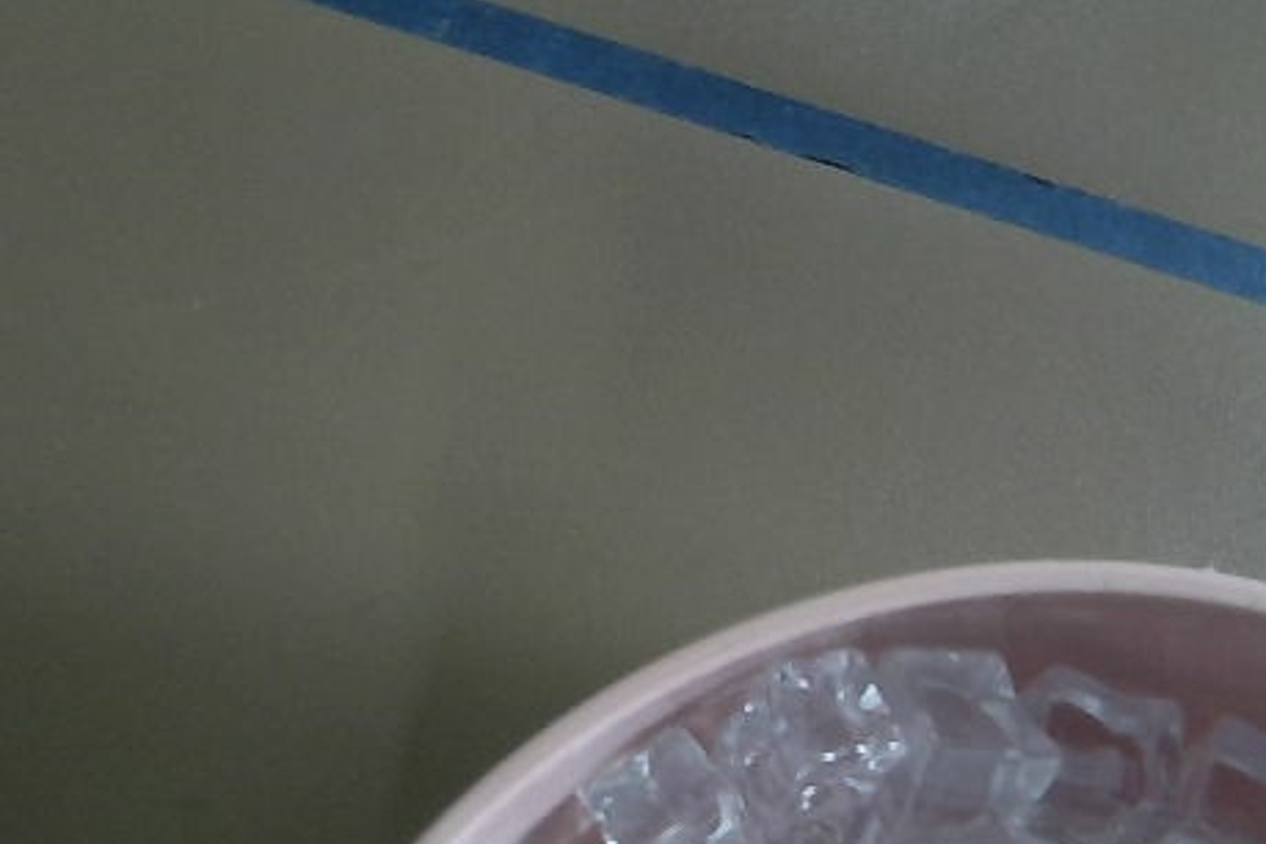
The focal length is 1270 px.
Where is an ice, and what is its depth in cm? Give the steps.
Position in the image: (1110, 804)
Edges: (1070, 843), (1116, 689)
Size in pixels = √((1116 − 1070)² + (843 − 689)²) = 161 px
Physical size ≈ 2.5 cm
Distance from the camera = focal length × physical size / size in pixels = 1270 × 2.5 / 161 = 19.7 cm
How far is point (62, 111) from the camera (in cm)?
23.7
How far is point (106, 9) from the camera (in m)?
0.237
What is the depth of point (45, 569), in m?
0.237
